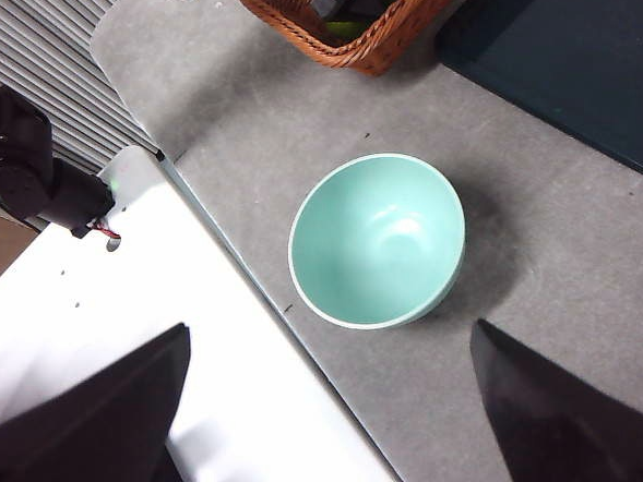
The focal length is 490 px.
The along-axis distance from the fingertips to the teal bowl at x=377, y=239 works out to 23.6 cm.
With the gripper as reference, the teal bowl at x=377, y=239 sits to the right.
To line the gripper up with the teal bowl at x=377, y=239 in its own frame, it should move 3.5 cm right and 7.7 cm down.
